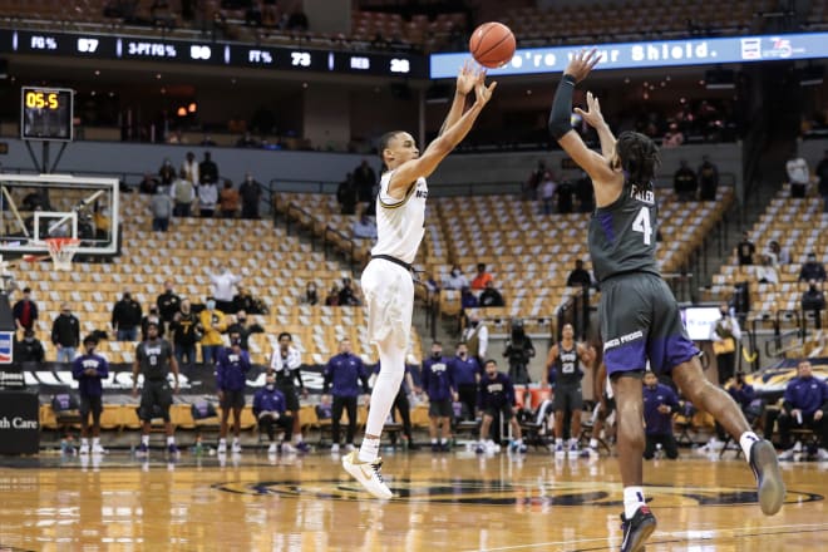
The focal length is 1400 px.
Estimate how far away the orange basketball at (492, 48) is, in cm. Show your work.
Edge pixels: (469, 45), (516, 45)
Actual span ≈ 30.4 cm
Span in pixels = 516 - 469 = 47 px
Distance from the camera = focal length * actual span / span in pixels = 1400 * 30.4 / 47 = 905.5 cm
